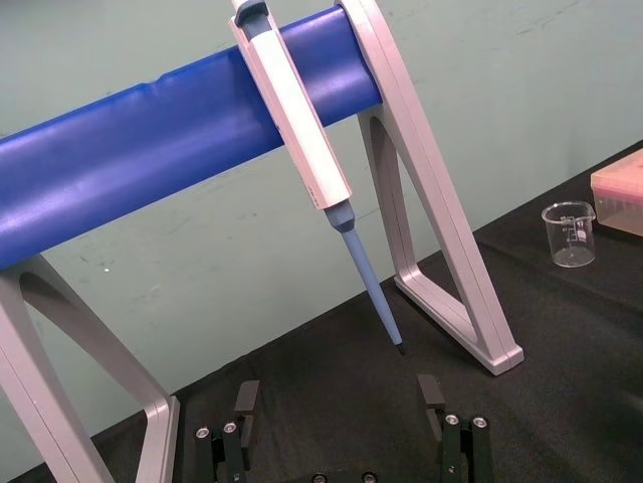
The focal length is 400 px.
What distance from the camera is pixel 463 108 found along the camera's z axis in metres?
0.703

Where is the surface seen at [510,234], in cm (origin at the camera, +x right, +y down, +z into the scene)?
(18.8, -0.7, 40.2)

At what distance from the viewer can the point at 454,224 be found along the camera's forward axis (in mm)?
253

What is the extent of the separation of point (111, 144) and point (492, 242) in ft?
1.135

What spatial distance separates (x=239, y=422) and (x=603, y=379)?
0.698 ft

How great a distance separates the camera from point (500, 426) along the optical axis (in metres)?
0.232

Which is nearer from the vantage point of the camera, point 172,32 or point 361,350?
point 361,350

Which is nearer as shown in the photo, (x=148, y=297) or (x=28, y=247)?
(x=28, y=247)

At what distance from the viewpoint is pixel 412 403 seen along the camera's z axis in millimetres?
278

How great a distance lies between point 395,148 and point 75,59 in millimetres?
500

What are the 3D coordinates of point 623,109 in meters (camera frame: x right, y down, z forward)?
(0.609, -0.270, 0.805)

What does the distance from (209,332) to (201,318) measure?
0.030 meters

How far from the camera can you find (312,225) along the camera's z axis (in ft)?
2.236

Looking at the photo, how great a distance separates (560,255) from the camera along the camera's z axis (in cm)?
32.8

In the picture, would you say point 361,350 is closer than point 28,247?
No

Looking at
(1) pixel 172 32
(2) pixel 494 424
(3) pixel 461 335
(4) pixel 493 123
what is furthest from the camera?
(4) pixel 493 123

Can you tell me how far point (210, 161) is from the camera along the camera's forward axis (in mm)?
251

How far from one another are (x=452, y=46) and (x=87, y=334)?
667 millimetres

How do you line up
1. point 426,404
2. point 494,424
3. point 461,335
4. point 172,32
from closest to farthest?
point 426,404, point 494,424, point 461,335, point 172,32

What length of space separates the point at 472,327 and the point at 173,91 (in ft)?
0.846

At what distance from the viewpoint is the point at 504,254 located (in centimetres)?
37.8

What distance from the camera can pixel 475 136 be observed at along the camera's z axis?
72.3 cm

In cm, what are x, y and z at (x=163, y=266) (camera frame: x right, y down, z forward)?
(-25.9, 3.9, 63.6)
